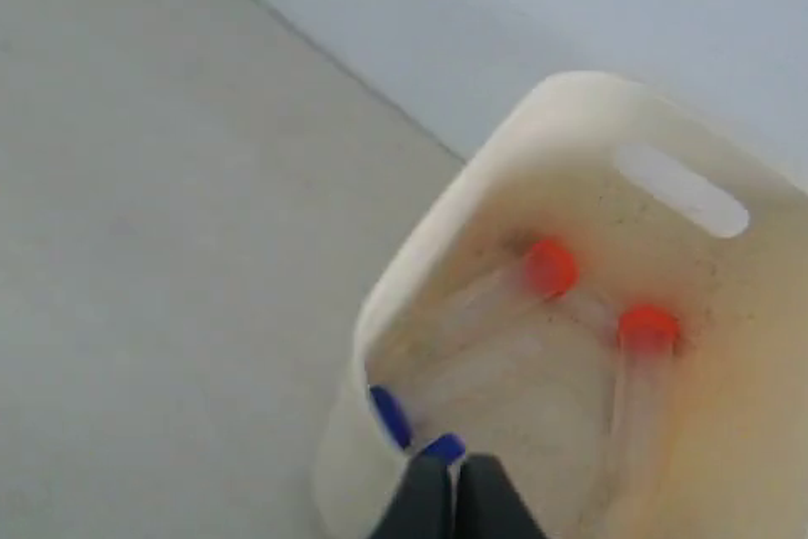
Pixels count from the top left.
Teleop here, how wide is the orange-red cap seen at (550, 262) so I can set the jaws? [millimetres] Probably around 31 millimetres.
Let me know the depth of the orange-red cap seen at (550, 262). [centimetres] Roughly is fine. 49 centimetres or so.
